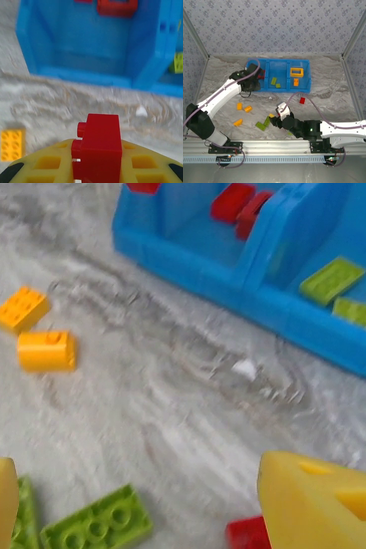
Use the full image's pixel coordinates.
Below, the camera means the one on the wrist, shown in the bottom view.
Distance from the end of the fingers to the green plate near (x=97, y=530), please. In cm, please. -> My estimate: 18.2 cm.
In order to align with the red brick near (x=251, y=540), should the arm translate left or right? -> Right, as far as I can tell.
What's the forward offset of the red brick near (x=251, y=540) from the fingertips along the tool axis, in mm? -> About 86 mm, forward only.
